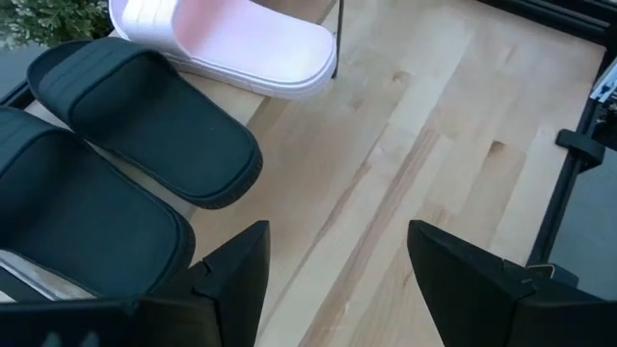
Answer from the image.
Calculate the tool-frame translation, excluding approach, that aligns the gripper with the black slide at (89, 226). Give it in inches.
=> To line the gripper up with the black slide at (89, 226) in its own frame, it should move 7 in left and 2 in down.
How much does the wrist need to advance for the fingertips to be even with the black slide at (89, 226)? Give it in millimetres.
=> The gripper's remaining advance to be level with the black slide at (89, 226) is 95 mm.
